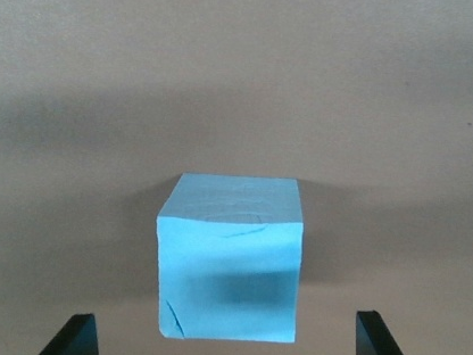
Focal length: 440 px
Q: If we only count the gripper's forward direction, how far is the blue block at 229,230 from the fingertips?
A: 0.018 m
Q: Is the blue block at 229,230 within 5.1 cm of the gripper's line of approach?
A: yes
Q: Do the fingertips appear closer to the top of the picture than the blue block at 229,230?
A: no
